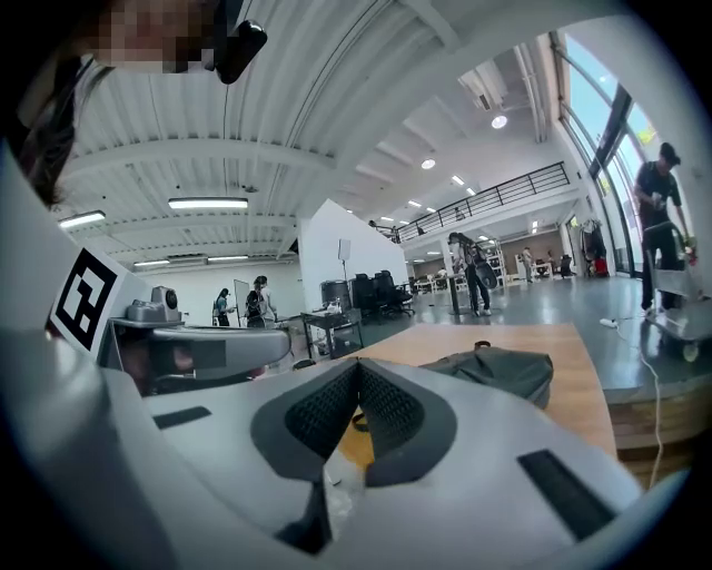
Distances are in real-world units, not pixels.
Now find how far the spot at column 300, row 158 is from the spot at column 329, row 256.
2.30 metres
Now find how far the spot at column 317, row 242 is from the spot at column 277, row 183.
1.56 metres
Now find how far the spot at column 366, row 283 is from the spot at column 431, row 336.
3.05 metres
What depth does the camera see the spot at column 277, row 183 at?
2.26 metres
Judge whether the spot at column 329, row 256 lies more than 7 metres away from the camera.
no
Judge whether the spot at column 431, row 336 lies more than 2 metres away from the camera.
no
